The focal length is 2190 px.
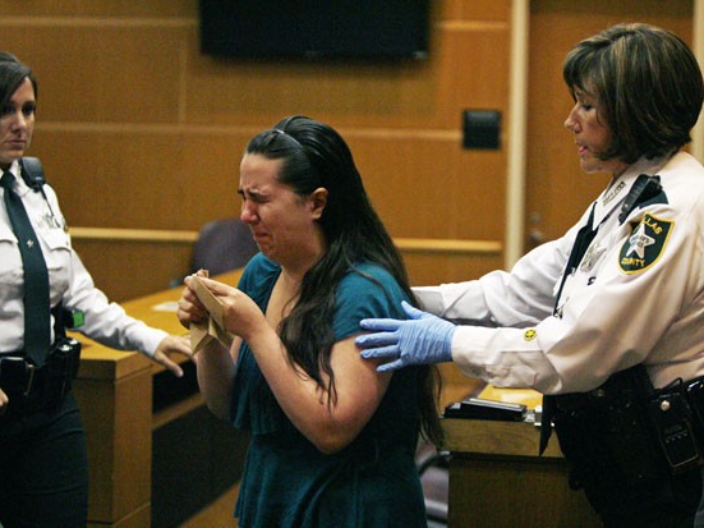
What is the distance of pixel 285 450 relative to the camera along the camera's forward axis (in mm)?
3887

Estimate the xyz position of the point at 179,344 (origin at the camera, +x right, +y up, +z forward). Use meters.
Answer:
(-0.48, -0.22, 6.10)

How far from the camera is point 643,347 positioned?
3.63m

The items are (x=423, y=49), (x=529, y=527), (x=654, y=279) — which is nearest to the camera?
(x=654, y=279)

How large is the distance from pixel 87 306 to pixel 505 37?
7.11 m

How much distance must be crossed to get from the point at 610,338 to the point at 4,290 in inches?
79.6

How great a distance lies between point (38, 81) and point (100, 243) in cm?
110

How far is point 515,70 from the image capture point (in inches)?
501

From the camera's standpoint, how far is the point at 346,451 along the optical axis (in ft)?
12.5

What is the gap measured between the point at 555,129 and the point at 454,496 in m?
7.87

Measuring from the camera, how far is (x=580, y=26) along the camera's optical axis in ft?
41.9

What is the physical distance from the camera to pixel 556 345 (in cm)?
369

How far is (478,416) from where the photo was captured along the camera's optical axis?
5159mm

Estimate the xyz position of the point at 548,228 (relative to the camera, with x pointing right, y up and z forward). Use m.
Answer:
(1.18, 0.21, 13.16)

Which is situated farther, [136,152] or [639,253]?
[136,152]

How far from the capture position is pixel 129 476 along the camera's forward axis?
701 centimetres

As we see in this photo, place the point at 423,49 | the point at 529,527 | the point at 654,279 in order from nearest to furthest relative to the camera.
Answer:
the point at 654,279 → the point at 529,527 → the point at 423,49

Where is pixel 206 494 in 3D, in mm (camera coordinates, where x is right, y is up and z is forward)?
(-581, -918, 8744)

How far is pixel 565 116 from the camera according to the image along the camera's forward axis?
1301 cm

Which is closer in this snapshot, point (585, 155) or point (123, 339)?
point (585, 155)

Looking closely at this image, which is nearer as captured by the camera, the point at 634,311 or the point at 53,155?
the point at 634,311

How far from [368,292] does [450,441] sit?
1.38 m

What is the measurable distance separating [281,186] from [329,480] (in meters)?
0.53
